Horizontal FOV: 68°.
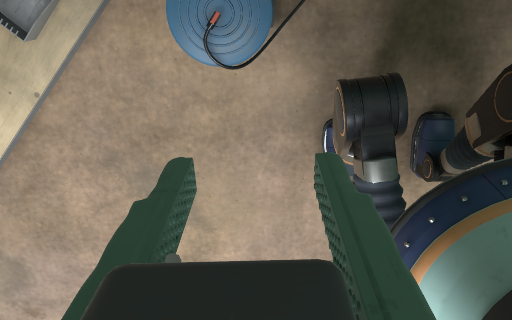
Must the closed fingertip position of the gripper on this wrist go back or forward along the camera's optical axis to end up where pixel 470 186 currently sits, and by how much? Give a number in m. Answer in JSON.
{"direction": "forward", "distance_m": 0.263}

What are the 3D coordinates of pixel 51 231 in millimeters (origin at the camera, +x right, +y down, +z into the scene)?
(-658, 230, 1226)

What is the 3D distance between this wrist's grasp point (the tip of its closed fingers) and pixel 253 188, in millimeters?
988

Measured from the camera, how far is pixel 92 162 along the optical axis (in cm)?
112.7

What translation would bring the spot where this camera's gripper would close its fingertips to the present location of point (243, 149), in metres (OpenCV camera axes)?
(-0.036, -0.036, 0.935)

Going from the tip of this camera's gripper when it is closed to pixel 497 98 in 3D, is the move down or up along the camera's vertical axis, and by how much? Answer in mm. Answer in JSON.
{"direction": "up", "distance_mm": 118}

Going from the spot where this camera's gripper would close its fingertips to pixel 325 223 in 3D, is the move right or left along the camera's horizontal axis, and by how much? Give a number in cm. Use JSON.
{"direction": "right", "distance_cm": 2.6}

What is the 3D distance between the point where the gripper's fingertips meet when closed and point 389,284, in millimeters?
89

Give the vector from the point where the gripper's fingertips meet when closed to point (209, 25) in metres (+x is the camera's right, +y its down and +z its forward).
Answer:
(-0.096, -0.285, 0.624)

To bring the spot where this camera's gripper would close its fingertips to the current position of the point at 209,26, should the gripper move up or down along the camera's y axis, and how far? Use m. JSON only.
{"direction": "up", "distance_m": 0.283}

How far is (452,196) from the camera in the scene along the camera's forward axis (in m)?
0.435

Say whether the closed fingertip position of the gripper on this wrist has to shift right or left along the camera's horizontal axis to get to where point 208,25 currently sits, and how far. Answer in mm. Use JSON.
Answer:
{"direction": "left", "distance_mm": 98}

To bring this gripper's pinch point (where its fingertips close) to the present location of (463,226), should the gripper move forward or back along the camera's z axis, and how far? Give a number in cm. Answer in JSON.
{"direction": "forward", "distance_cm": 24.0}

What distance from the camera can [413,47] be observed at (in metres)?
0.983

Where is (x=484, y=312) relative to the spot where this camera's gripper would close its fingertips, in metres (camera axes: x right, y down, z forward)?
(0.220, 0.141, 0.198)

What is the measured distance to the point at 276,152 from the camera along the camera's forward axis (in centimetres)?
110.5
